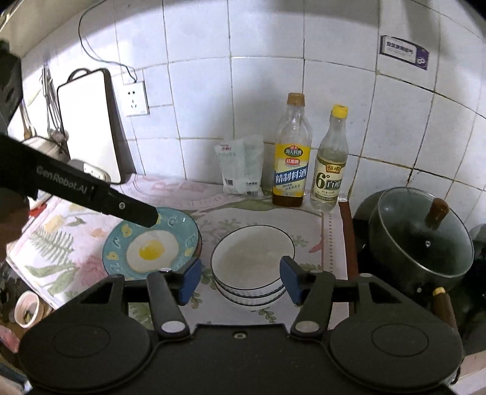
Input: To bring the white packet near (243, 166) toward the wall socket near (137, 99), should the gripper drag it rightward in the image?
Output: No.
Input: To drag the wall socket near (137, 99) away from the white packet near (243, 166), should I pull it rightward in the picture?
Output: No.
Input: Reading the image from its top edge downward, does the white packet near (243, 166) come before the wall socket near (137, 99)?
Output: No.
